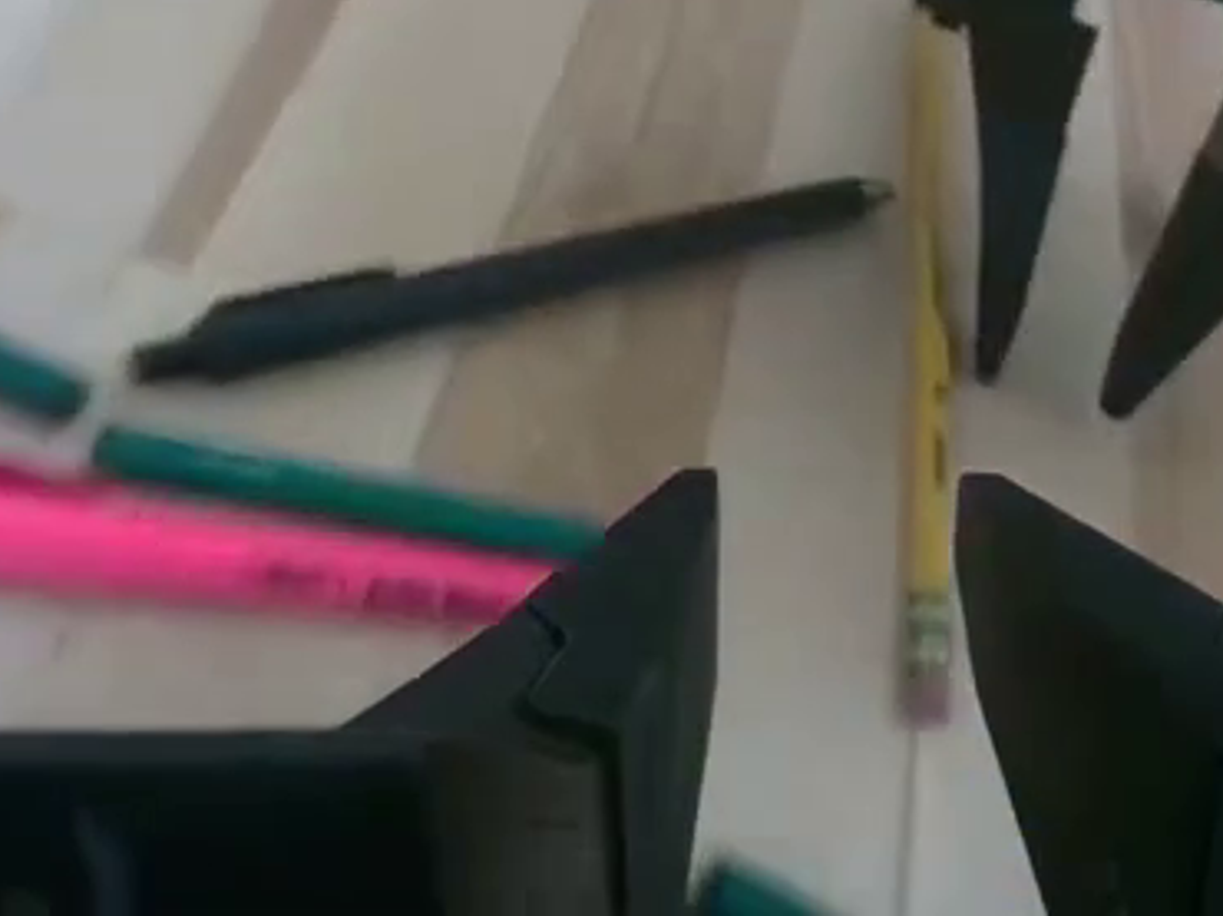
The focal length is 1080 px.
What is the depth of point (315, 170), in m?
0.189
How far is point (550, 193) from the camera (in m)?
0.203
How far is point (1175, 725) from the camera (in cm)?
6.3
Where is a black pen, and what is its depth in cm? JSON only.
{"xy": [279, 325], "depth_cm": 16.5}
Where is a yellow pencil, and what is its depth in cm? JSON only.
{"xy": [923, 639], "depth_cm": 18.1}
